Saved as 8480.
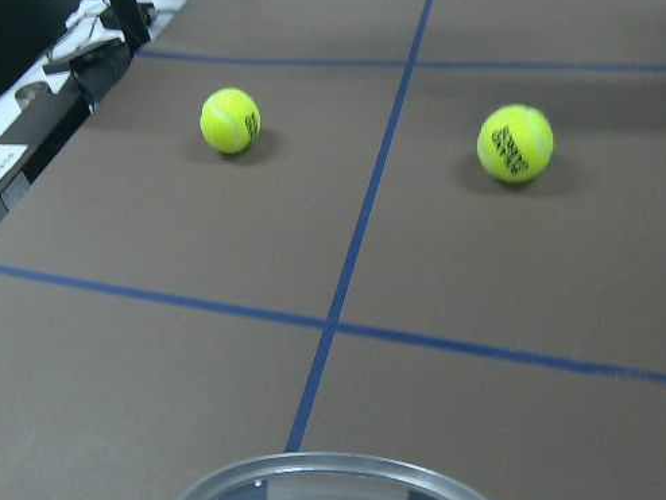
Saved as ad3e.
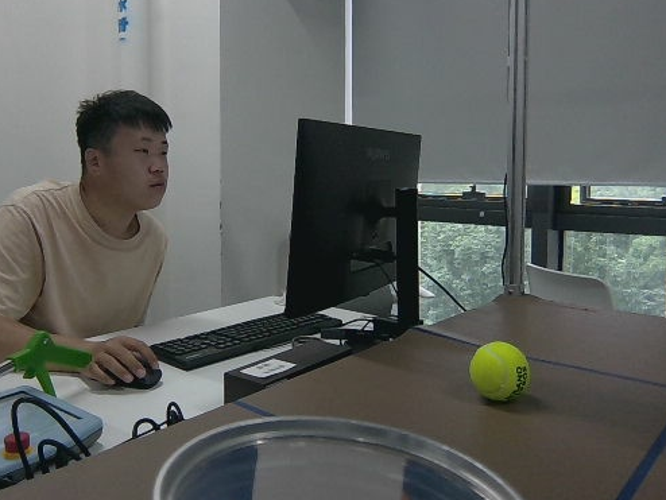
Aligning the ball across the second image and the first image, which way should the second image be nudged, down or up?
up
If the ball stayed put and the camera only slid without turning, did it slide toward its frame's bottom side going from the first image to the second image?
no
